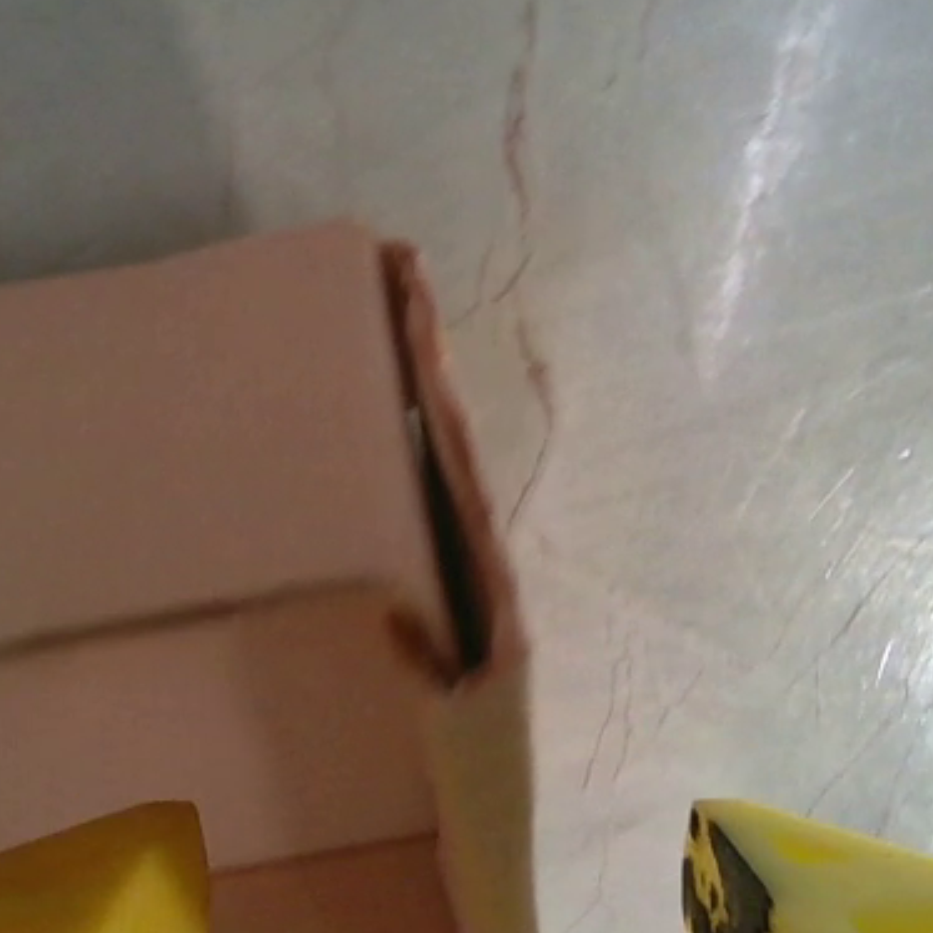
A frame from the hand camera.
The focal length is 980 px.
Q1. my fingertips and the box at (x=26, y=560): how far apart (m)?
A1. 0.047 m.

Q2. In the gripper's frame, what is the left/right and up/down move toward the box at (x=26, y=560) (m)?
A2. Left by 0.037 m, up by 0.028 m.

